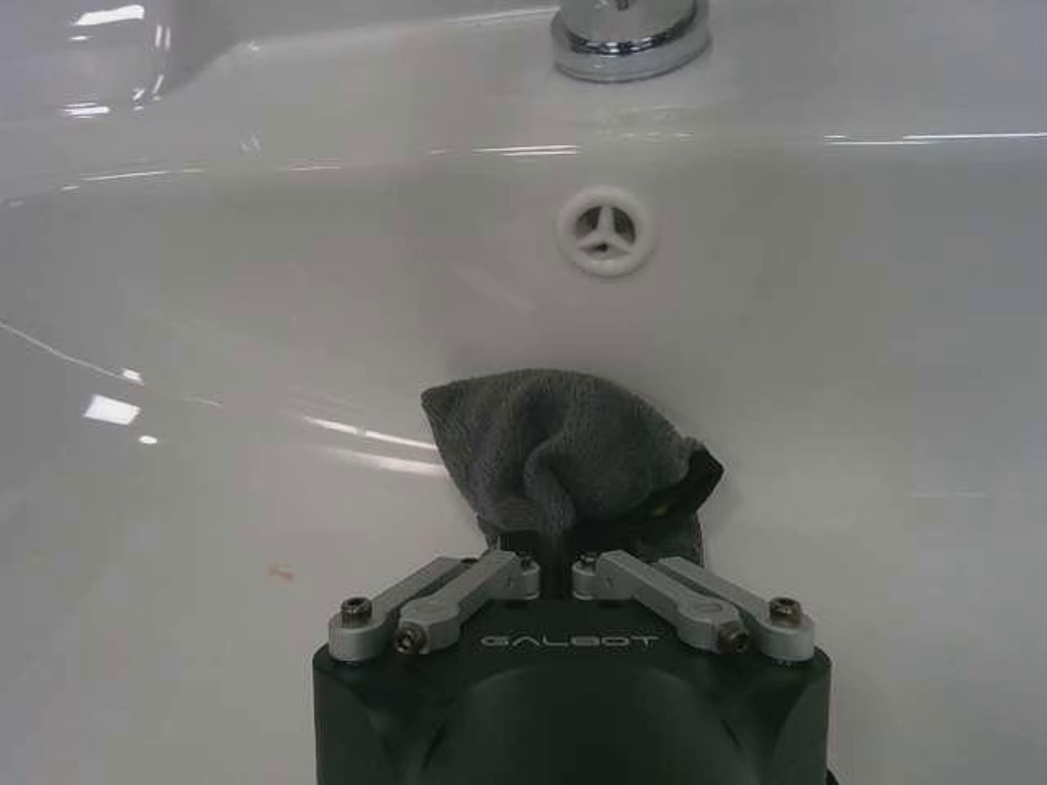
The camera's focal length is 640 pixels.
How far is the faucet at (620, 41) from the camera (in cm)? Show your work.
Real size ≈ 4.8 cm
Edge pixels: (553, 41), (709, 41)
Size in the image = 709 − 553 = 156 px
Distance from the camera = focal length × real size / size in the image = 640 × 4.8 / 156 = 19.7 cm
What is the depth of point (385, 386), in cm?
24.5
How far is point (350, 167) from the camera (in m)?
0.199
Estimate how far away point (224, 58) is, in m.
0.269
